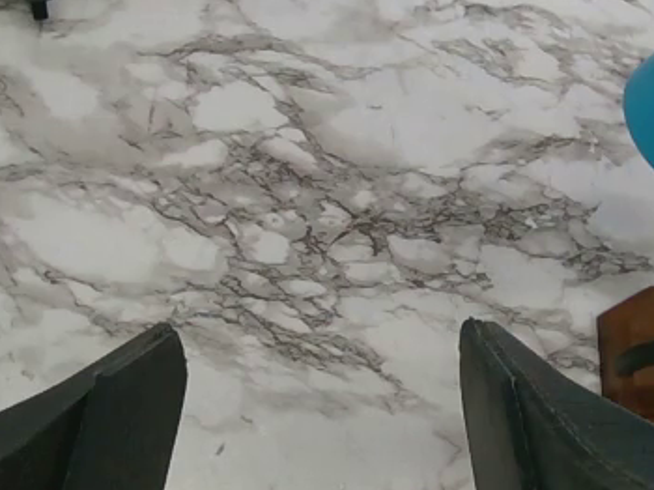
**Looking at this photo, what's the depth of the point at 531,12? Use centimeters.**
About 56.3 cm.

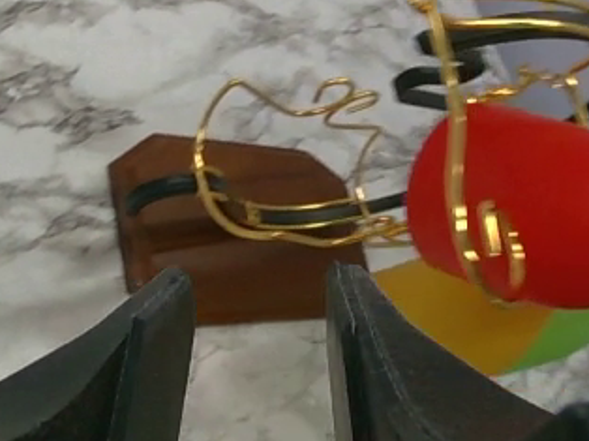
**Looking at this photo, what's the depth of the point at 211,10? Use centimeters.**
About 61.9 cm.

